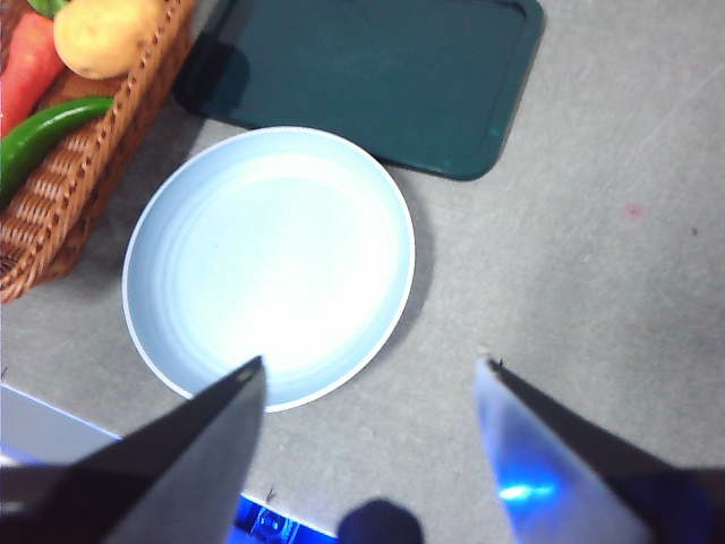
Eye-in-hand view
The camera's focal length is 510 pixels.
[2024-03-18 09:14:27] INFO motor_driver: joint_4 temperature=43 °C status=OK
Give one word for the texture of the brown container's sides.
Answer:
woven
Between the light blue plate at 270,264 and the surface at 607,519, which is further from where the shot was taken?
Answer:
The light blue plate at 270,264 sits farther back.
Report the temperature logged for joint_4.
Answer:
43 °C
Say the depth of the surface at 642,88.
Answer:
Close to 35.9 cm.
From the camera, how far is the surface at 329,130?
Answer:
It's 38.2 cm away.
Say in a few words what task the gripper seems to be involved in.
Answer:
sorting or moving toy produce
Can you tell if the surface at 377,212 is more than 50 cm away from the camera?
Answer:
no
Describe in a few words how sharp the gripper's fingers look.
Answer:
blurry and out of focus
